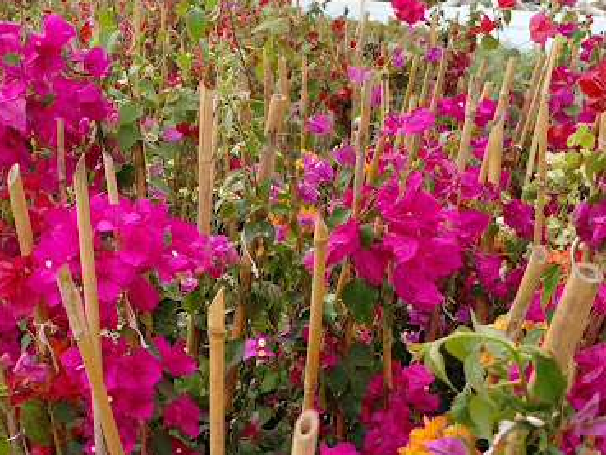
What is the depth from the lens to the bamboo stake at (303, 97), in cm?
173.1
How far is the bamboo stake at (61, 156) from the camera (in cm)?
98.9
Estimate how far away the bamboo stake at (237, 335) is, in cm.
112.6
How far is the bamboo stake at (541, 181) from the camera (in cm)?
133.9
